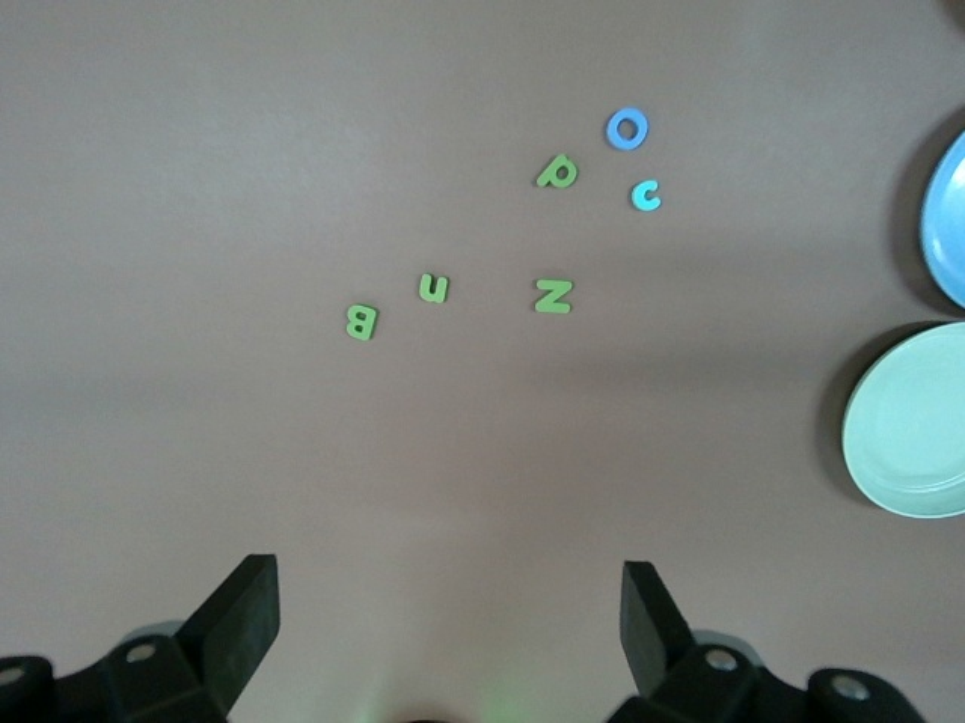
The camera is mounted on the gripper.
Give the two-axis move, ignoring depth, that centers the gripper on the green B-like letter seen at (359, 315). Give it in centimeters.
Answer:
10.9 cm left / 7.7 cm up
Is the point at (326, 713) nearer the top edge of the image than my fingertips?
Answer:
no
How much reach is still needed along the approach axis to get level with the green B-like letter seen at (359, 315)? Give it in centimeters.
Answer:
38.7 cm
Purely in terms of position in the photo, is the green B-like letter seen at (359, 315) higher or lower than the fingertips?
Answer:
higher
